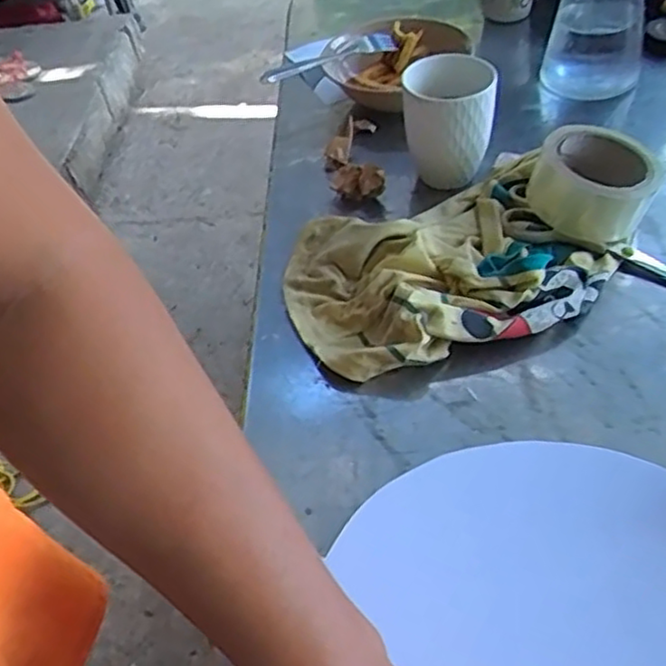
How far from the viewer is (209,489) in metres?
0.286

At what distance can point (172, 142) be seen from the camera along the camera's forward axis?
2.336 metres

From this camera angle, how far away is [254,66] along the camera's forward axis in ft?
8.287

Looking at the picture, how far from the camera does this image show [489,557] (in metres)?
0.470

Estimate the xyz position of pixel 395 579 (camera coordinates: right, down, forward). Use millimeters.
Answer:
(44, 172, 485)

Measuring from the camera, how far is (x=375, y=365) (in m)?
0.517

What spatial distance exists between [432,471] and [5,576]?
1.113ft

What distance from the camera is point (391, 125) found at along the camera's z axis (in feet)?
2.446

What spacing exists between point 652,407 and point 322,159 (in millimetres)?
416

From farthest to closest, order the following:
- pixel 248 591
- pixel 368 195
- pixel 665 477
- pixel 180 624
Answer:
pixel 180 624, pixel 368 195, pixel 665 477, pixel 248 591

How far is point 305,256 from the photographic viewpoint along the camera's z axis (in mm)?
629

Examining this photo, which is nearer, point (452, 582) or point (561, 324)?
point (452, 582)

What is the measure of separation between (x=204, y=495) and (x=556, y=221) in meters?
0.439

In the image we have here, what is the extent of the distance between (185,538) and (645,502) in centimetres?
29.8

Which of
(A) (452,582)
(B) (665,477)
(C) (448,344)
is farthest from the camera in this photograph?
(C) (448,344)

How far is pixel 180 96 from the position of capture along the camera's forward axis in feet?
7.918

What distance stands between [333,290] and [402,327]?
0.320ft

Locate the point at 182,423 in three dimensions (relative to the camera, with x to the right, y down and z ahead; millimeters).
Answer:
(-62, 37, 288)

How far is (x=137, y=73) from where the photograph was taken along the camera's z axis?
8.202ft

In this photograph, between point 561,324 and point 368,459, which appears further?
point 561,324

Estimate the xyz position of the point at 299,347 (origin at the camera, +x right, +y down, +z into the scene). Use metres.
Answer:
(-0.027, 0.011, 0.563)

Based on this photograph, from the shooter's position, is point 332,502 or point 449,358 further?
point 449,358

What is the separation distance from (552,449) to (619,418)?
0.065 metres
